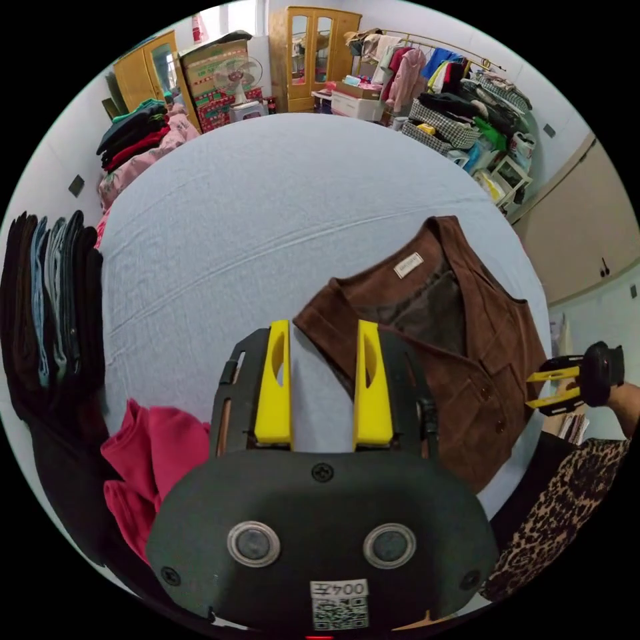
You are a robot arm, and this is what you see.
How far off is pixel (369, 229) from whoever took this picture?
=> Roughly 266 mm
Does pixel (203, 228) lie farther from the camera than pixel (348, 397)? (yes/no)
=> Yes
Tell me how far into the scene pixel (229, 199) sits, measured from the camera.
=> Roughly 272 mm
